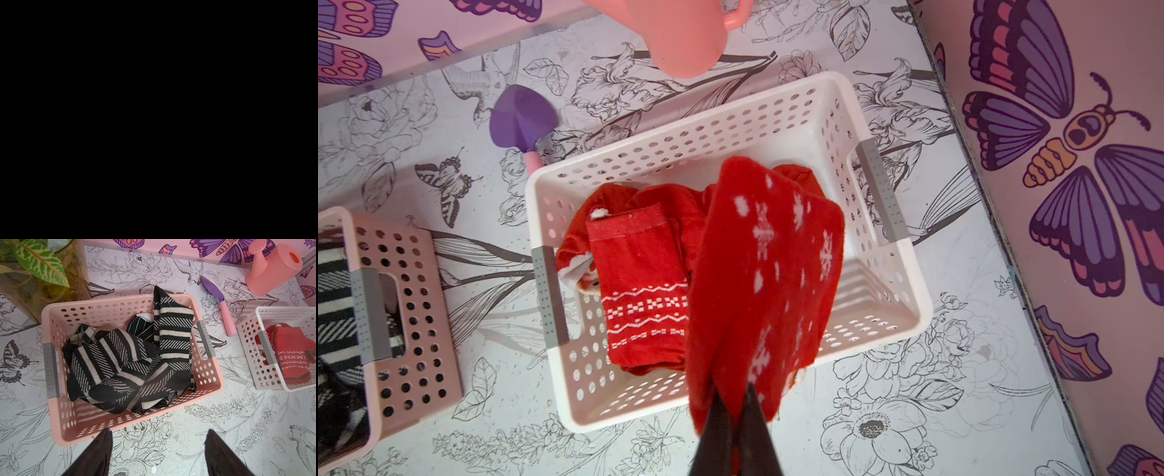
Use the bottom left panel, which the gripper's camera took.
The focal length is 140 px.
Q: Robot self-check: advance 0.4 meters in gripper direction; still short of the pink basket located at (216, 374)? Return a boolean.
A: False
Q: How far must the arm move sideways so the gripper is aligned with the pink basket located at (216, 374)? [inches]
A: That's 4.6 inches to the right.
